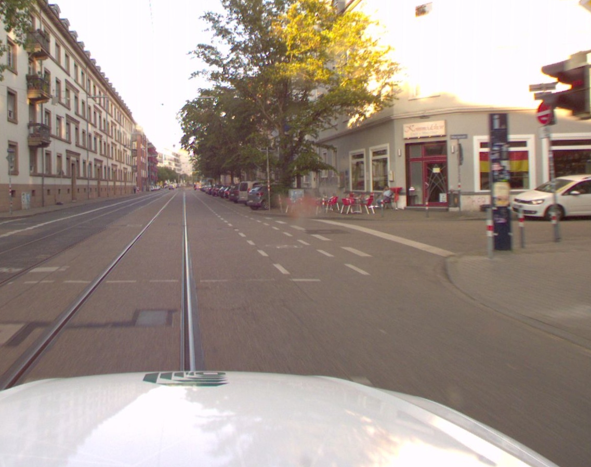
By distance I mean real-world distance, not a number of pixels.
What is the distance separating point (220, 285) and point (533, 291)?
429 cm

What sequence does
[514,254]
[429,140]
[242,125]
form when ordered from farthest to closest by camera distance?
[242,125], [429,140], [514,254]

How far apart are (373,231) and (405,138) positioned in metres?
11.1

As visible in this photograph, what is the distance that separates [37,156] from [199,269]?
29.5 meters

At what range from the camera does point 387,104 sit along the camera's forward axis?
77.4 ft

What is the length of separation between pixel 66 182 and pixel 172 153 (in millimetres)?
10614

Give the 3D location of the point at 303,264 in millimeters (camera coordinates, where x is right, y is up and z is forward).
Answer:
(36, -556, 9671)

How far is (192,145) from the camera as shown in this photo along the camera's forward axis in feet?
190

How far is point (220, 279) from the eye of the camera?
324 inches

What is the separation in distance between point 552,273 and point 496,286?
1.20 metres

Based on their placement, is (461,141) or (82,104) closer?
(461,141)

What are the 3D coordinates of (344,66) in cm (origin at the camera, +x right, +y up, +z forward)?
(217, 799, 2495)

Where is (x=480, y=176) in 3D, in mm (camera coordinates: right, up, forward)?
(9549, 3204, 30424)

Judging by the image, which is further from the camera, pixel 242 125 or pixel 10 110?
pixel 242 125

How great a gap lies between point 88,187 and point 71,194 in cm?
802

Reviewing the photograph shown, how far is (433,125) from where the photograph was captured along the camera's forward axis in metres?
25.2

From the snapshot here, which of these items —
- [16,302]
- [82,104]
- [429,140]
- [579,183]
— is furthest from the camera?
[82,104]

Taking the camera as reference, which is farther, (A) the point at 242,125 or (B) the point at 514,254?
(A) the point at 242,125

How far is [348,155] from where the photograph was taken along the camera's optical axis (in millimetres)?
33646

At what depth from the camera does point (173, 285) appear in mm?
7410

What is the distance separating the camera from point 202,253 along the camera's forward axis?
11.0m

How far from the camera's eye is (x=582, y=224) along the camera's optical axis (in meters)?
18.7

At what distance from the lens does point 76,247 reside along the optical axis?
1235cm
